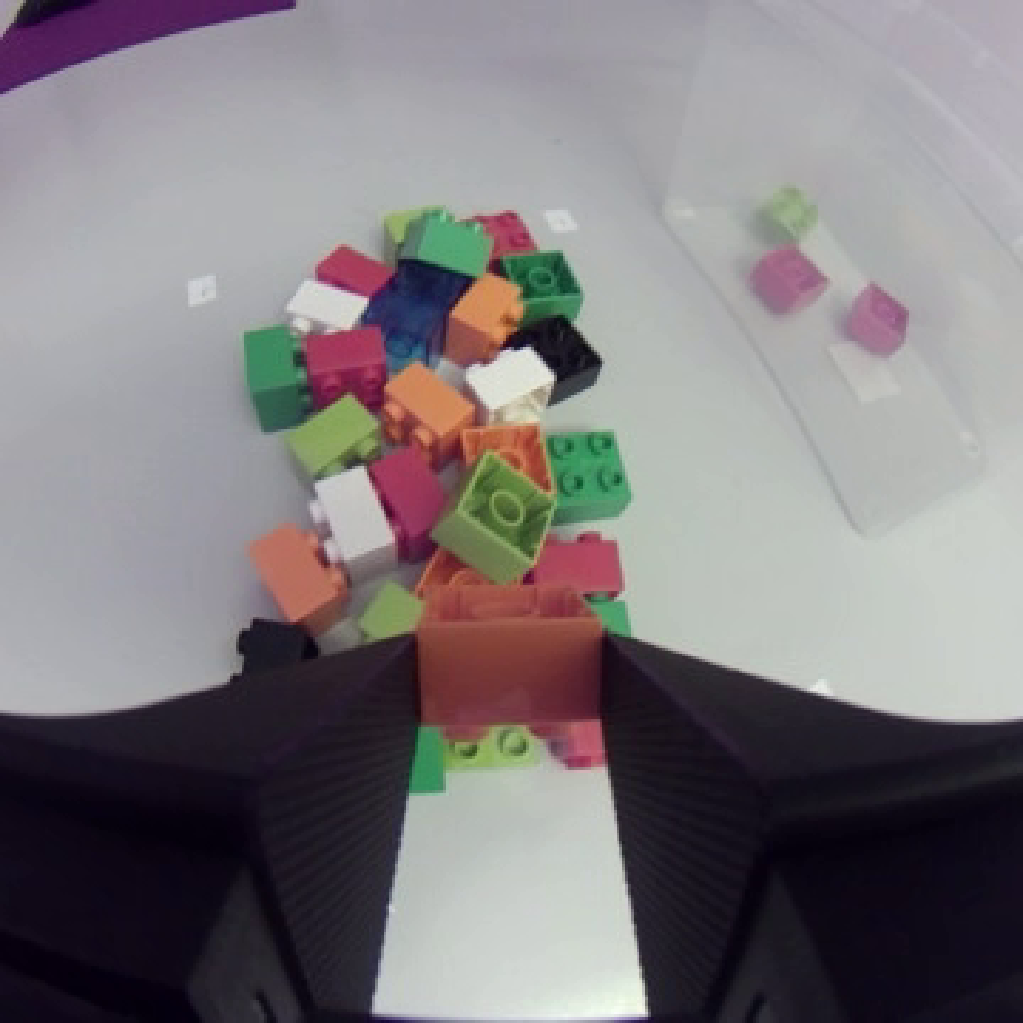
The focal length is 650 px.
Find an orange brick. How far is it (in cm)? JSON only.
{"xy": [427, 413], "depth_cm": 24.1}
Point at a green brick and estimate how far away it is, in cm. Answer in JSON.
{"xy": [493, 527], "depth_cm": 21.1}
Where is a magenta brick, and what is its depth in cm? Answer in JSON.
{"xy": [788, 282], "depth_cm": 27.7}
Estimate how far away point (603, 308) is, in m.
0.320
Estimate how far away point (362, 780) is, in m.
0.068
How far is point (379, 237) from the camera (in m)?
0.321
